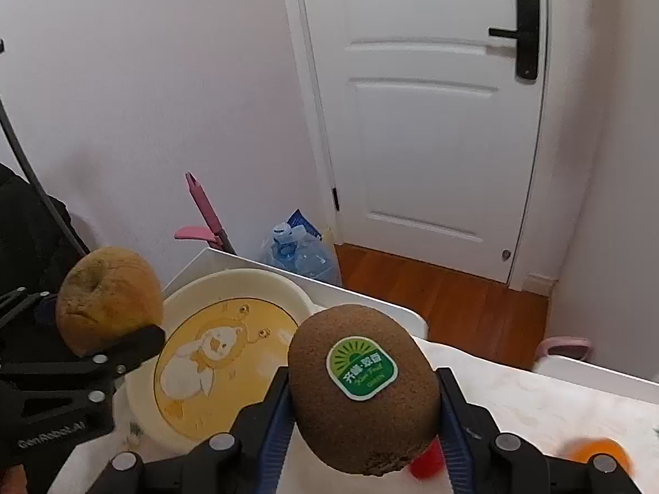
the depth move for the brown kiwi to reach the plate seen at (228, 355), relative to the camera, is farther
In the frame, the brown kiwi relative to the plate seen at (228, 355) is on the right.
